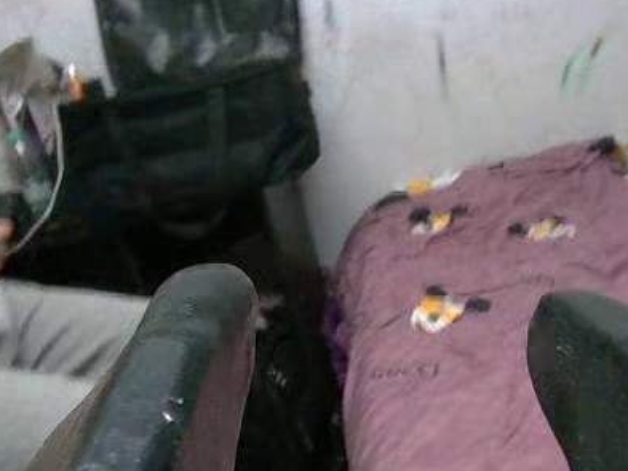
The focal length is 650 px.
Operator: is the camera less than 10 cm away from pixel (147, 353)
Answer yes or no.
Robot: yes
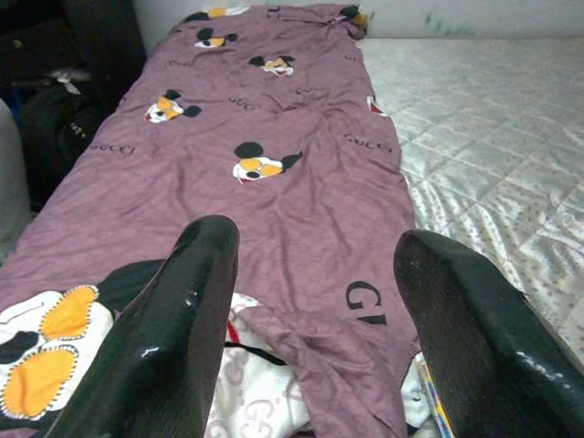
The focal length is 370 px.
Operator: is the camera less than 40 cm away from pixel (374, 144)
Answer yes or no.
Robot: no
